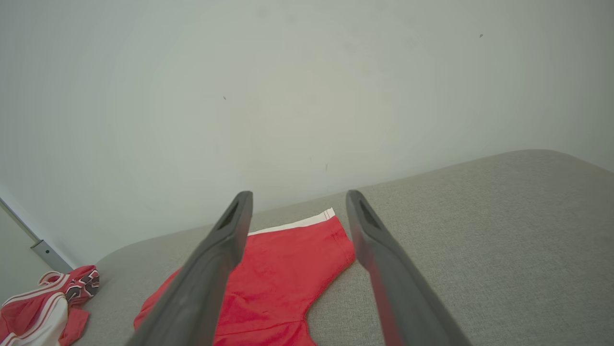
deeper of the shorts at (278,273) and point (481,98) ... point (481,98)
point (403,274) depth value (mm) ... 68
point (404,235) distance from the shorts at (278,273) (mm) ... 172
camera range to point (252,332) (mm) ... 243
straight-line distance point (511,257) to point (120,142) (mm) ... 843
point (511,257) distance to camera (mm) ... 241
